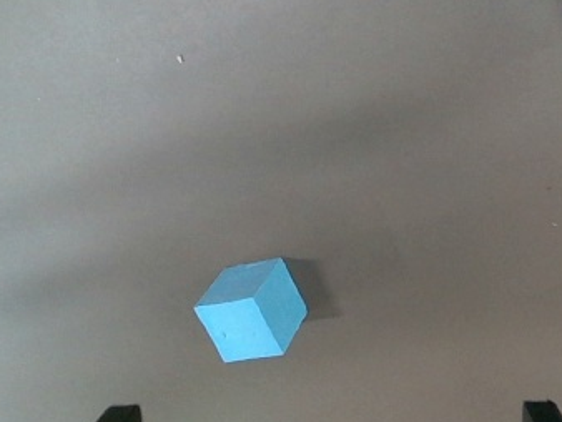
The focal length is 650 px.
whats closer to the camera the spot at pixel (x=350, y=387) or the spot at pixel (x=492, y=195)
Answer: The spot at pixel (x=492, y=195)
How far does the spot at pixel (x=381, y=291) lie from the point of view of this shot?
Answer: 507 millimeters
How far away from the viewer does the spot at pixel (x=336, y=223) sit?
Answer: 492 millimeters
